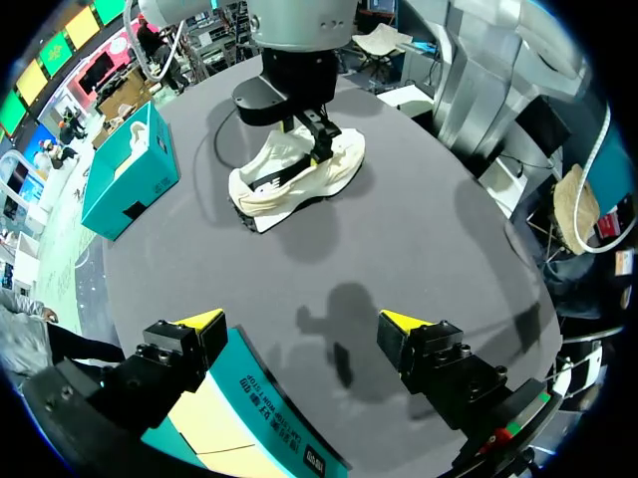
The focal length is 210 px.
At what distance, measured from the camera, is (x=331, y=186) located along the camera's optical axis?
38.6 cm

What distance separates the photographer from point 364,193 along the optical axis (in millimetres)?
396

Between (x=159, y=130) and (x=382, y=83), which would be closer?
(x=159, y=130)

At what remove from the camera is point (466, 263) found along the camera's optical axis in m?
0.328

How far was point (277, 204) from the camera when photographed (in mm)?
348

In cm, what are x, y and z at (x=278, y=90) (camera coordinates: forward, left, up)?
(17.9, 3.5, 15.5)

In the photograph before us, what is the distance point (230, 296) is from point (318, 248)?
0.591 feet

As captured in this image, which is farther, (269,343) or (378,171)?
(378,171)

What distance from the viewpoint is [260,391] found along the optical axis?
24.0 centimetres

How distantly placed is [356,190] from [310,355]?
311 millimetres

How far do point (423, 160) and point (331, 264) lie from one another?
32.0 centimetres

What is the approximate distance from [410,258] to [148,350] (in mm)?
375

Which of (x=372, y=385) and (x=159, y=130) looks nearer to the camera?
(x=372, y=385)

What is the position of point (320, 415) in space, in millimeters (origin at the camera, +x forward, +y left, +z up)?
(262, -14, -300)

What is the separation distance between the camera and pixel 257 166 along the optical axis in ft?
1.154

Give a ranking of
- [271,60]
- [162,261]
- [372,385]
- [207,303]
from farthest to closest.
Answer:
[162,261], [207,303], [372,385], [271,60]

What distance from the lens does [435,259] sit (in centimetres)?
33.9

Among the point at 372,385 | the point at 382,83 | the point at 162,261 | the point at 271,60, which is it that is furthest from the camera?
the point at 382,83

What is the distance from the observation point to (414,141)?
1.427ft

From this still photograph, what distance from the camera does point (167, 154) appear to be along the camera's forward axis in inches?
17.71

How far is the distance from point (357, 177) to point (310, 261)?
19.5cm

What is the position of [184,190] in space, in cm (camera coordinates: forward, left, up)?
(44.6, 31.5, 11.8)

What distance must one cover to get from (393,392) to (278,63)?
0.480m
